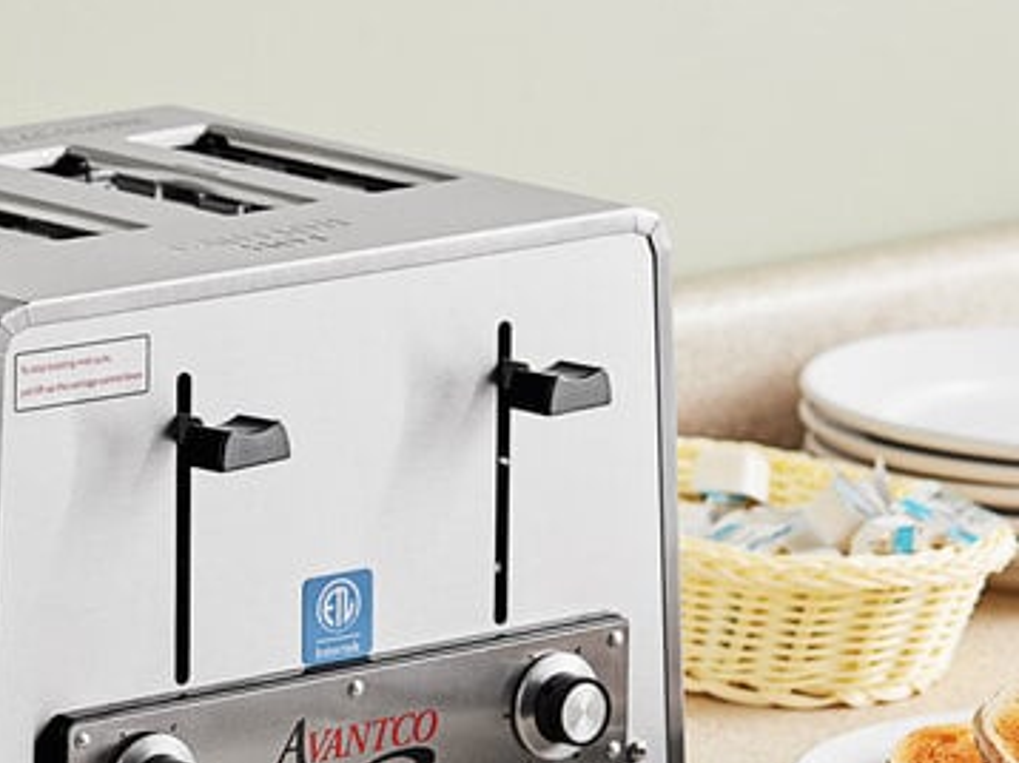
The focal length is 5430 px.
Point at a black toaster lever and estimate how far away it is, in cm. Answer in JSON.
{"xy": [231, 442], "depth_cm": 185.0}
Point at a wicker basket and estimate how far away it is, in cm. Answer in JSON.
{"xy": [821, 607], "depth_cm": 216.5}
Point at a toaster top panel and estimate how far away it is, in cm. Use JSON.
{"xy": [98, 212], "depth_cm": 196.6}
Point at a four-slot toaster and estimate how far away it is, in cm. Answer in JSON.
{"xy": [118, 511], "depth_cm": 185.5}
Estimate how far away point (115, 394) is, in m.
1.848
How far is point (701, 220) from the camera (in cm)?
251.3
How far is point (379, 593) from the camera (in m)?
1.922
